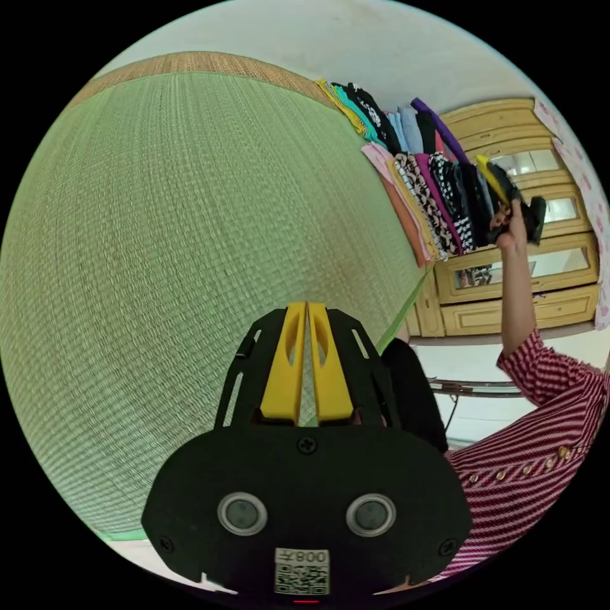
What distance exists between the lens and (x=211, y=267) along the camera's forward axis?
0.155 meters

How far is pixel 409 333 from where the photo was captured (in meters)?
1.535

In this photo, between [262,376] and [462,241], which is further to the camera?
[462,241]

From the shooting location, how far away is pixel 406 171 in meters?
0.384

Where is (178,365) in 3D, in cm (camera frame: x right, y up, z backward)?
(-11.4, -4.8, -12.6)

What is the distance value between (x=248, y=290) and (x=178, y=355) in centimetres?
9.3

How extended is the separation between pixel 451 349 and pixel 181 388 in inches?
66.94

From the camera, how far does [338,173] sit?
314 millimetres

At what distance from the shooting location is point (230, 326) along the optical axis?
6.32 inches

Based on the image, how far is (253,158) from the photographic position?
7.56 inches

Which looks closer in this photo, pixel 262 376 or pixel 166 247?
pixel 262 376

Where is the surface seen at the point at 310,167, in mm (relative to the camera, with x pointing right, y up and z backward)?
(2, 257, -262)

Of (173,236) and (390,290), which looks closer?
(173,236)

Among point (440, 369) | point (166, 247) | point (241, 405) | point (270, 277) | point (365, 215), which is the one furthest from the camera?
point (440, 369)

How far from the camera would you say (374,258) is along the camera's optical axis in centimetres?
33.0

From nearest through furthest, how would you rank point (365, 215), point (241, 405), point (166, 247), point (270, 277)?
point (241, 405) → point (166, 247) → point (270, 277) → point (365, 215)

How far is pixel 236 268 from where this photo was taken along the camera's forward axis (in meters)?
0.170

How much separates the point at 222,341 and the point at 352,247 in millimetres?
249

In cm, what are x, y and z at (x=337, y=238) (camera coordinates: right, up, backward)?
(4.4, 11.4, -26.9)

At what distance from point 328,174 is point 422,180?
12.59 inches

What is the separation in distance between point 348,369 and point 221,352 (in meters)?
0.125

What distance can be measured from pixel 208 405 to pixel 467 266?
158.4cm

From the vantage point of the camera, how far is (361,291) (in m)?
0.286
